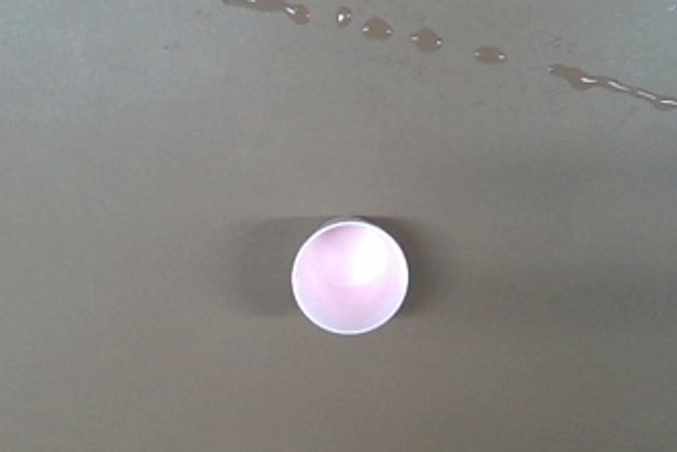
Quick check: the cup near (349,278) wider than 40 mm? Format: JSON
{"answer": true}
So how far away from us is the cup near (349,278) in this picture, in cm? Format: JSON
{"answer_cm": 60.0}
